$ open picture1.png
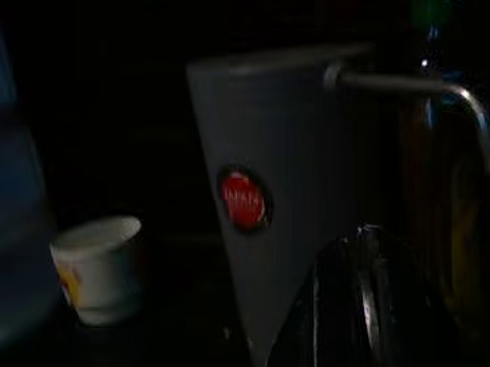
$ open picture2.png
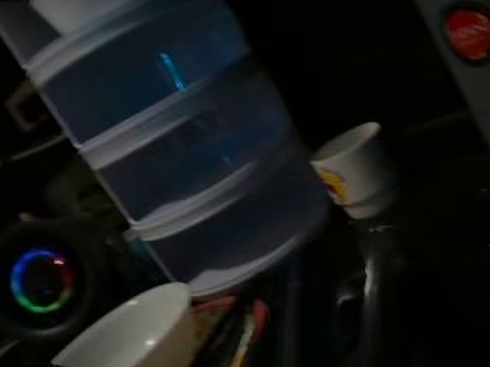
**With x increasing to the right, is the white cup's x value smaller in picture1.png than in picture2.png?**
Yes.

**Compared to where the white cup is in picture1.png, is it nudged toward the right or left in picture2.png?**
Right.

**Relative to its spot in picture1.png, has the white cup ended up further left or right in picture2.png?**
Right.

